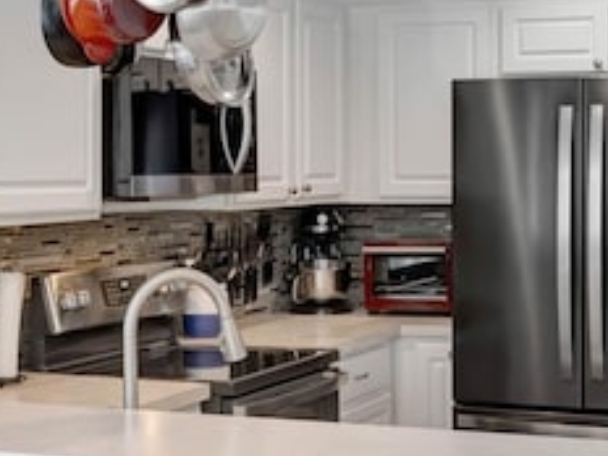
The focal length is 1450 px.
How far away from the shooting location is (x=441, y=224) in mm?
5941

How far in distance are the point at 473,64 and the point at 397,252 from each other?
793 mm

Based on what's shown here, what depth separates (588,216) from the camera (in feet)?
15.1

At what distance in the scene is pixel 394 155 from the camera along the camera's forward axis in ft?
18.5

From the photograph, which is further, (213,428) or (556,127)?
(556,127)

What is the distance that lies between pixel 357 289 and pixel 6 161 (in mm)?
2643

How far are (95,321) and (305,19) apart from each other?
149 centimetres

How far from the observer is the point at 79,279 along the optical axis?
14.4 feet

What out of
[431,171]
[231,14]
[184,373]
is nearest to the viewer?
[231,14]

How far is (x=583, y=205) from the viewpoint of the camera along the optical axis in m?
4.61

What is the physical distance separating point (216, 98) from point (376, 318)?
3.11m

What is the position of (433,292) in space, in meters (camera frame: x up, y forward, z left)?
(-0.25, 5.63, -0.51)

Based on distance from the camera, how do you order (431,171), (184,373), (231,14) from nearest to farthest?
(231,14) → (184,373) → (431,171)

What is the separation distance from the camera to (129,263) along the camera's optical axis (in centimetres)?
481

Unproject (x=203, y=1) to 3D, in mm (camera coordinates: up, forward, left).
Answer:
(356, 2284, 157)

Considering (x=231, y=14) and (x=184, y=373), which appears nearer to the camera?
(x=231, y=14)

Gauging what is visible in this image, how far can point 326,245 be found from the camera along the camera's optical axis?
19.8 ft

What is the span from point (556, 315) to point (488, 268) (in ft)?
0.92

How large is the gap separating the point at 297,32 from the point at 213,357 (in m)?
1.37

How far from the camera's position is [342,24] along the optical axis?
18.4ft

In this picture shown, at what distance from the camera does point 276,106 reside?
5.12m

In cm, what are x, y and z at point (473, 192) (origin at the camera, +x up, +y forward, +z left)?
(12, 481, -56)

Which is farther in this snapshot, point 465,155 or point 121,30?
point 465,155
